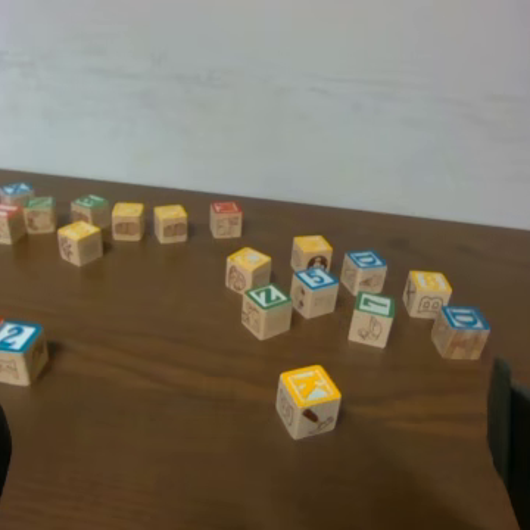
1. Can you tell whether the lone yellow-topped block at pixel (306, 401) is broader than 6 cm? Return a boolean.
false
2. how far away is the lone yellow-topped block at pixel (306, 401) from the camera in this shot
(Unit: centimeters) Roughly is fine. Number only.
29
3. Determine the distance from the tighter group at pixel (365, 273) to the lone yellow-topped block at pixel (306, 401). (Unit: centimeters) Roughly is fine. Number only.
18
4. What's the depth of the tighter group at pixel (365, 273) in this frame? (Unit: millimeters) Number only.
430
